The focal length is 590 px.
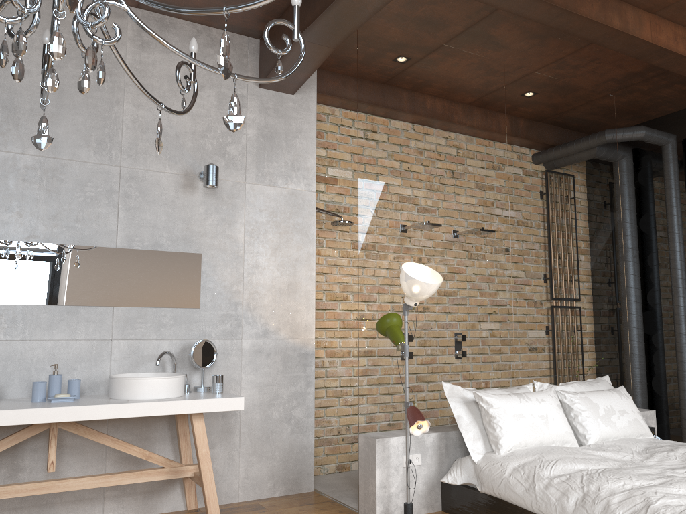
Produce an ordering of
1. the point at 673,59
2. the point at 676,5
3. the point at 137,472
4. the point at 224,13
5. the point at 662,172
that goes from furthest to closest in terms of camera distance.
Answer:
the point at 662,172 → the point at 673,59 → the point at 676,5 → the point at 137,472 → the point at 224,13

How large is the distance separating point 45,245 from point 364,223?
2.02m

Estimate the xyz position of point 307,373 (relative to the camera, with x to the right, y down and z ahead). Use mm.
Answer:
(-261, 863, 4413)

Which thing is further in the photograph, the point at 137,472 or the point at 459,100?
the point at 459,100

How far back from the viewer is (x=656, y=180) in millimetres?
6129

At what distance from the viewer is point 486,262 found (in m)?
4.56

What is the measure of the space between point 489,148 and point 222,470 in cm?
312

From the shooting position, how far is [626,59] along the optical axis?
191 inches

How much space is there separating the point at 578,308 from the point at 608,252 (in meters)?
0.67

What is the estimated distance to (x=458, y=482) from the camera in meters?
3.66

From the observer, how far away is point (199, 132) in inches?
166

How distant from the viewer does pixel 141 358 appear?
3842mm

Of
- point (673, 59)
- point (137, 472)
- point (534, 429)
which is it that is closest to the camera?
point (137, 472)

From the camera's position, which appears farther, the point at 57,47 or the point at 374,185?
the point at 374,185

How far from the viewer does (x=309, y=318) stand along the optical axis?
447 cm

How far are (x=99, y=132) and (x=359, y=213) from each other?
1783 mm

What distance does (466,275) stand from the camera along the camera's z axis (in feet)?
14.6

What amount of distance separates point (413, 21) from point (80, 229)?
269 centimetres

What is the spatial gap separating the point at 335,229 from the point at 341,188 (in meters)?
0.37

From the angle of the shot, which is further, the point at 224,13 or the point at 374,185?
the point at 374,185

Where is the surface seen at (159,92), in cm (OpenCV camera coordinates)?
(-127, -113, 409)

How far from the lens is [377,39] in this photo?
169 inches

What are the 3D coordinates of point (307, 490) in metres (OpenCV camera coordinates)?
(-0.26, 1.70, 4.31)
